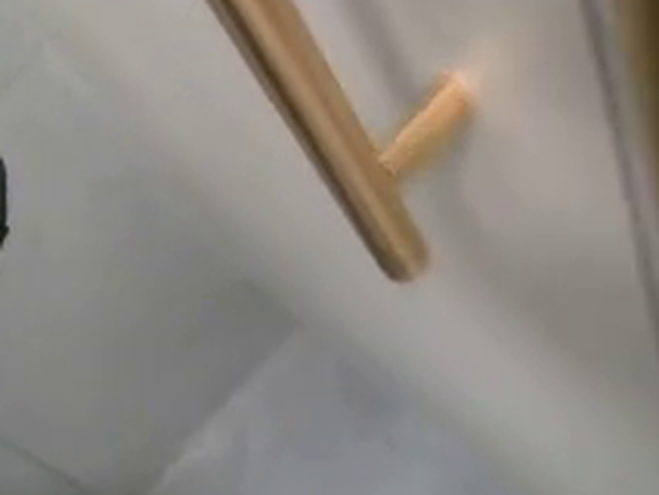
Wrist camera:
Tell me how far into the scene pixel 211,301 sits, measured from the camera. It's 0.776 m away.
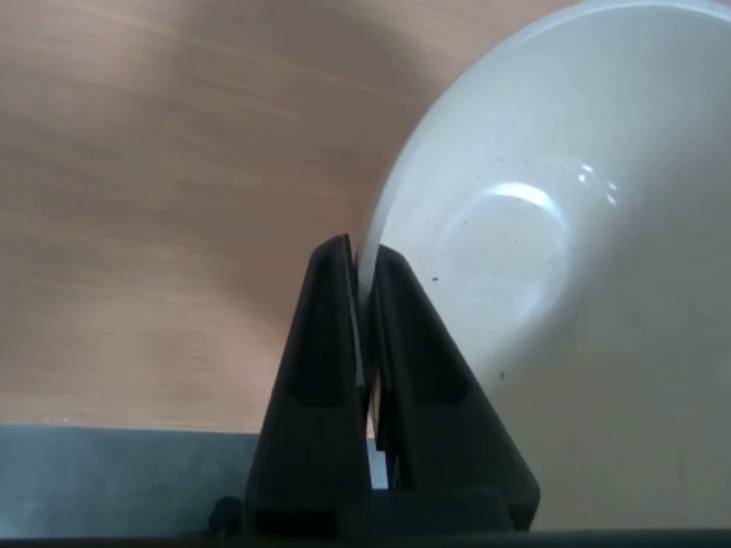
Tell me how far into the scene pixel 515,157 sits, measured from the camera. It's 0.181 m away.
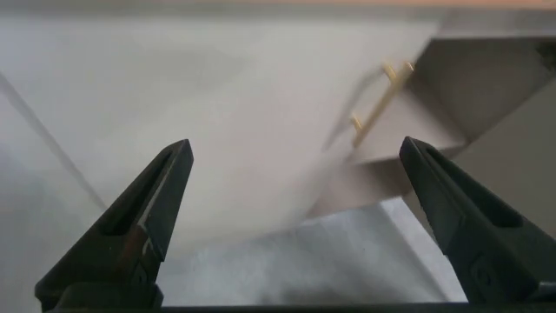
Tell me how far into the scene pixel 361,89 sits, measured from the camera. It's 0.346 m away.
